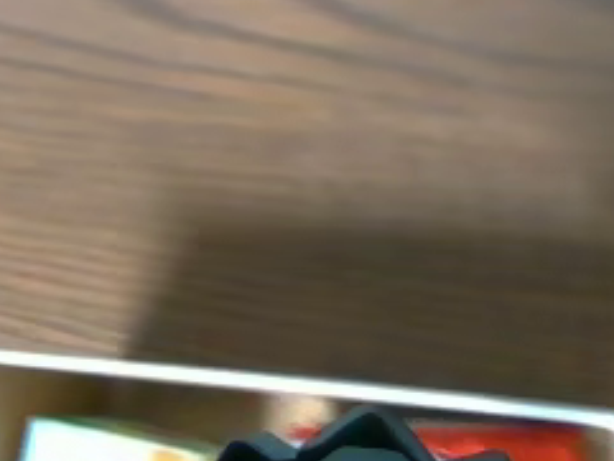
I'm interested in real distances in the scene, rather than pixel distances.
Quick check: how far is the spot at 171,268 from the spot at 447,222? distance from the spot at 171,268 to the spot at 447,222 is roughly 0.106 m
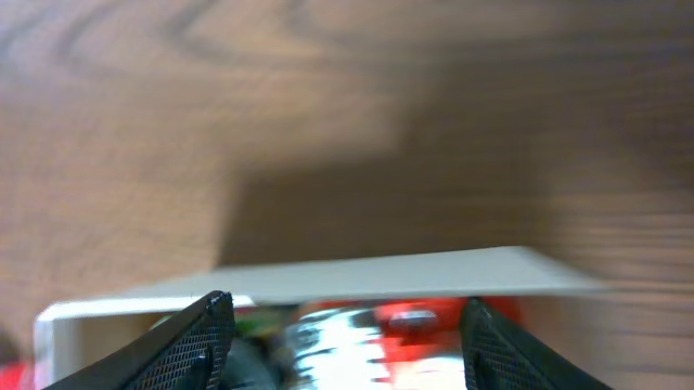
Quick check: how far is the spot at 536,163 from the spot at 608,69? distance from the spot at 536,163 to the spot at 608,69 is roughly 0.056 m
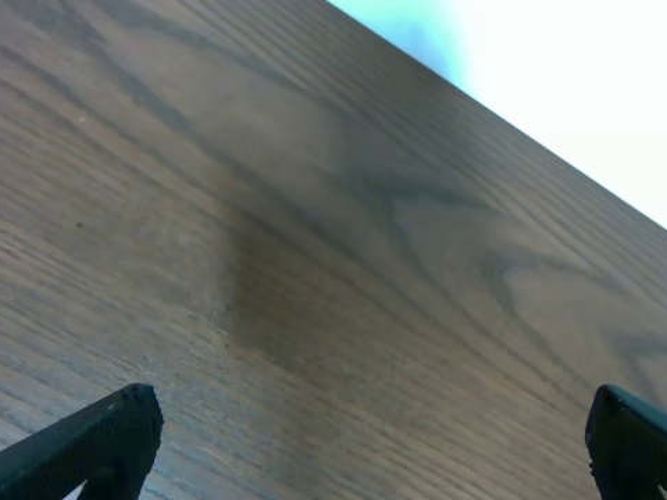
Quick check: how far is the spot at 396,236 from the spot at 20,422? distance from the spot at 396,236 to the spot at 20,422 is roughly 0.200 m
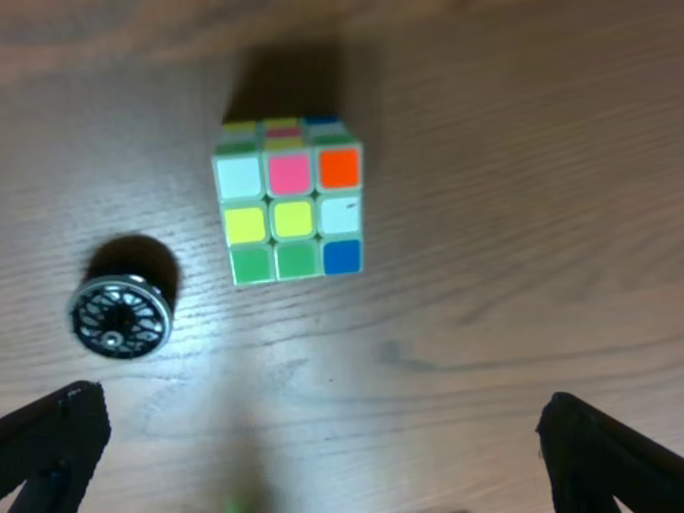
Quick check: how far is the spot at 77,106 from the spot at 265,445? distance from the spot at 77,106 to the spot at 265,445 is roughly 0.237 m
